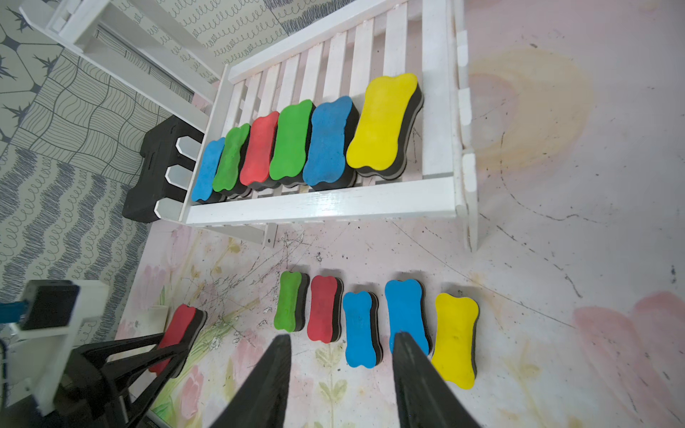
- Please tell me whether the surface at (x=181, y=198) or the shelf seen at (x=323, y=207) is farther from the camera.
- The surface at (x=181, y=198) is the farther one.
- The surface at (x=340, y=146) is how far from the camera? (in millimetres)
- Looks like 177 millimetres.
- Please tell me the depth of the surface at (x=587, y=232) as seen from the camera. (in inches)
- Somewhere near 8.3 inches.
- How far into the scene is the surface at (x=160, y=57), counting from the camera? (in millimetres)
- That's 258 millimetres.
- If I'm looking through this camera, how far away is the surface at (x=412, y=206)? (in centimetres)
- Roughly 14.8 centimetres.
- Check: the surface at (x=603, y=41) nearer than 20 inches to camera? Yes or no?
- Yes
